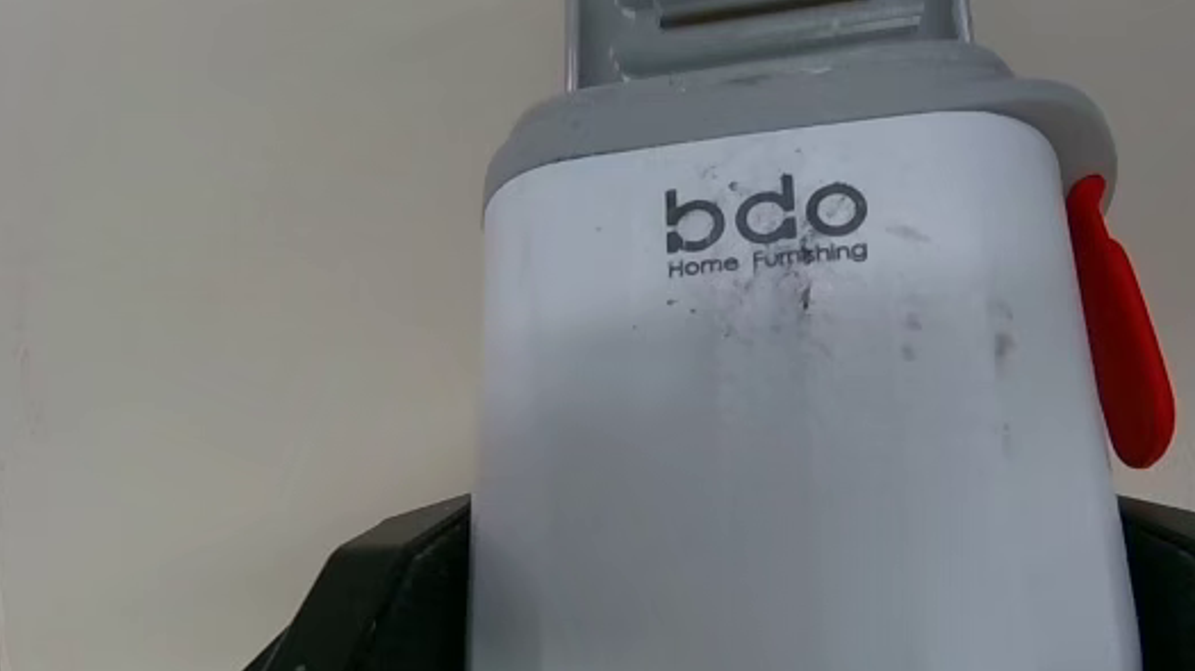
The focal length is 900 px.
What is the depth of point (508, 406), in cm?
8.5
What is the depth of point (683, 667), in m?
0.074
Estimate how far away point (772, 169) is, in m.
0.086
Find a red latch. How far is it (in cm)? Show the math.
Location: (1118, 360)
Opposite edges: (1079, 180), (1154, 463)
Size in the image = √((1154 - 1079)² + (463 - 180)²) = 293 px
True size ≈ 3.2 cm
Depth = focal length · true size / size in the image = 900 · 3.2 / 293 = 9.8 cm
